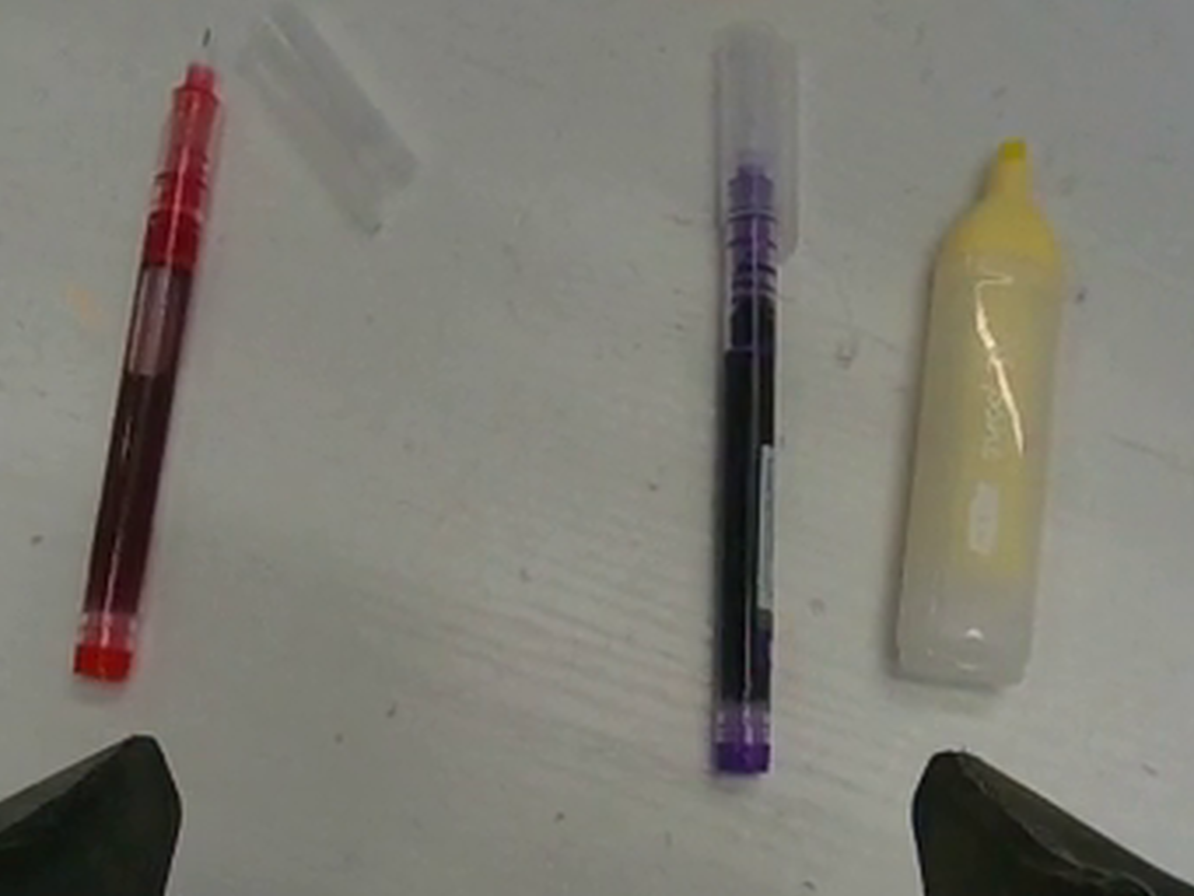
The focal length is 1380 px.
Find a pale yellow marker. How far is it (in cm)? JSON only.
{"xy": [982, 439], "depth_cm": 24.1}
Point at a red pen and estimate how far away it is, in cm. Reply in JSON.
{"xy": [145, 376], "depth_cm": 24.1}
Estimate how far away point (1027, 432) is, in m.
0.242
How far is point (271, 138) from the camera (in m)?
0.258
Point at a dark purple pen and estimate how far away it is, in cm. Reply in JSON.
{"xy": [747, 439], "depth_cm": 24.5}
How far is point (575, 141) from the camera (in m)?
0.261
